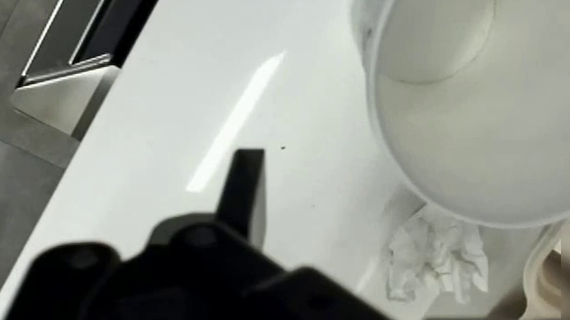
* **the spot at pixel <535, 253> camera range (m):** 0.289
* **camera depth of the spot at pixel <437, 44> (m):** 0.282
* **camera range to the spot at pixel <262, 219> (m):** 0.153
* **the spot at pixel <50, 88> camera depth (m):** 0.325
